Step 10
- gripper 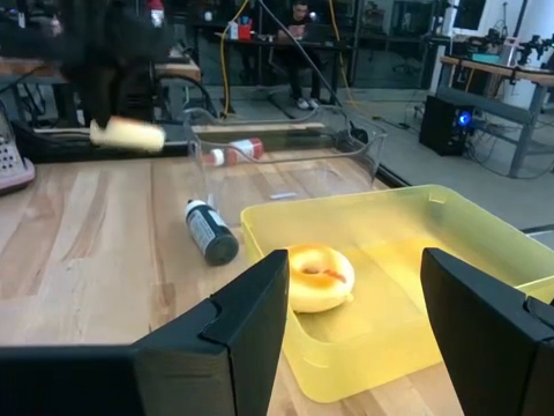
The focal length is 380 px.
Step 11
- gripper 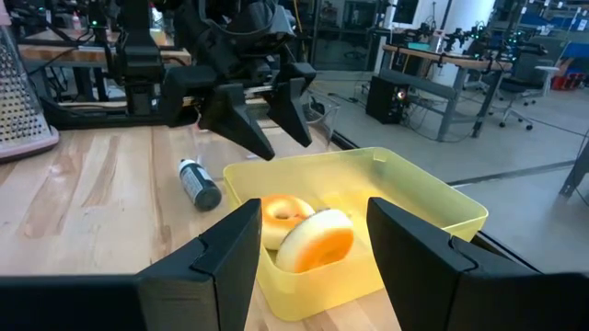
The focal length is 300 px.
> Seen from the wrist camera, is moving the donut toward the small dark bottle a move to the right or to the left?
Left
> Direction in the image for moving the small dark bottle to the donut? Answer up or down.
Down
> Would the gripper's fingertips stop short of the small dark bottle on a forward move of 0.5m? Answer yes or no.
No
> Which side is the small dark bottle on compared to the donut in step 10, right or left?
Left
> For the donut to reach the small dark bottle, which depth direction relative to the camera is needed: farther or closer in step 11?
Farther
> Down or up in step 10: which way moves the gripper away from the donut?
Up
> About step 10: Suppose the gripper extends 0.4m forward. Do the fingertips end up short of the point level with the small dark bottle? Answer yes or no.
No
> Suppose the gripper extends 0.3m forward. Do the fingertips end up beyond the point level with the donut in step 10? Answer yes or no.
Yes
